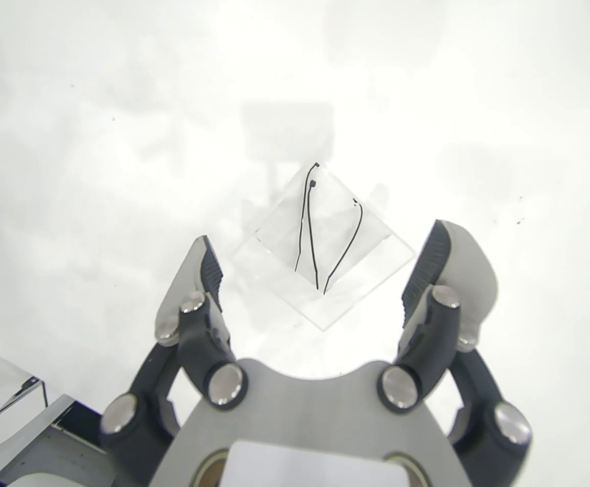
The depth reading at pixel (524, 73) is 13 cm.
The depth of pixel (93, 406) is 32 cm.
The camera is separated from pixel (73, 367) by 29 cm.
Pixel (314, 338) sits 24 cm from the camera.
